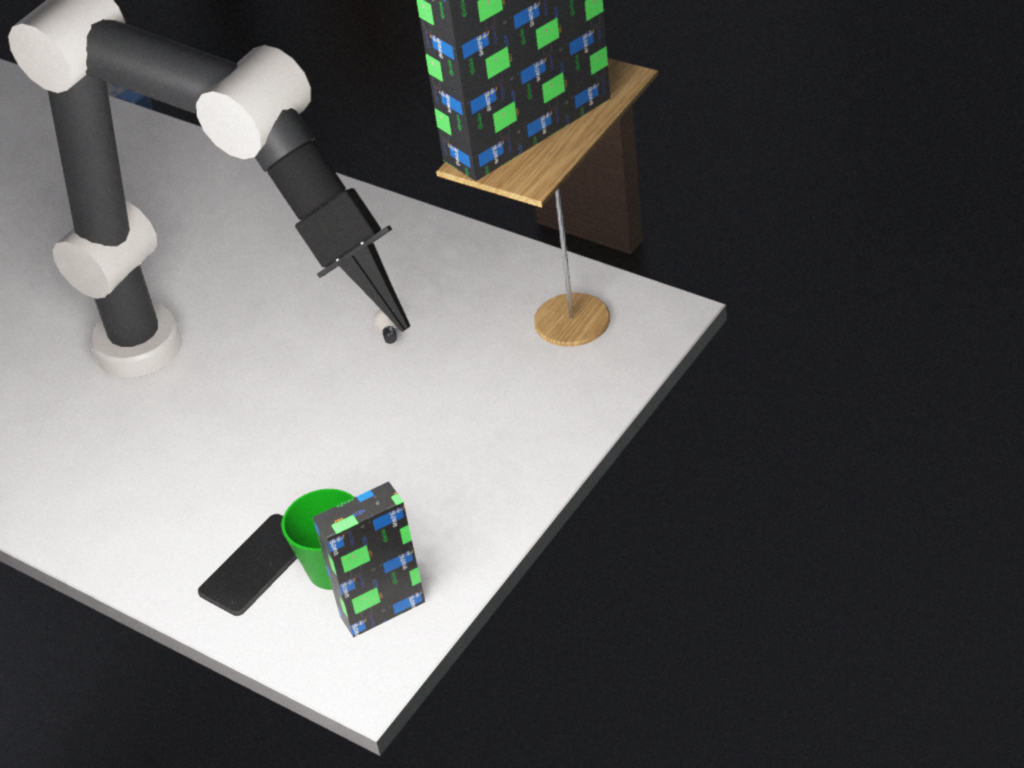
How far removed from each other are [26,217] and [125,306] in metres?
0.41

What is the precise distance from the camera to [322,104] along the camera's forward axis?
4.34m

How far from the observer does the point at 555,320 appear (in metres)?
2.37

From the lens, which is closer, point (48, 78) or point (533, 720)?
point (48, 78)

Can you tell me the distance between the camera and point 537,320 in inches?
93.33

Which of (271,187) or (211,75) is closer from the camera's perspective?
(211,75)

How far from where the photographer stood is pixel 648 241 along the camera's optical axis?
12.682 ft

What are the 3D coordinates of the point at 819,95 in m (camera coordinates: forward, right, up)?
(4.164, 0.688, 0.646)

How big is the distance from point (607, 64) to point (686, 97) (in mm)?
2114

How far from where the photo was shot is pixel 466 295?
2.43 m

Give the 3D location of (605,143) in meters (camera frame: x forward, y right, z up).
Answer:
(3.664, 0.184, 0.474)

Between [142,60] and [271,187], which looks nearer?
[142,60]

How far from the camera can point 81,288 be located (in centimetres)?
230.5

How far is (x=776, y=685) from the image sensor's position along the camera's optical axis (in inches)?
119.41

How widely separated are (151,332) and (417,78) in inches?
83.25

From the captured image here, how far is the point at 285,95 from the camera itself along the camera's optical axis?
203.2 cm

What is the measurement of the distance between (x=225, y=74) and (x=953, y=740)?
162.0 centimetres
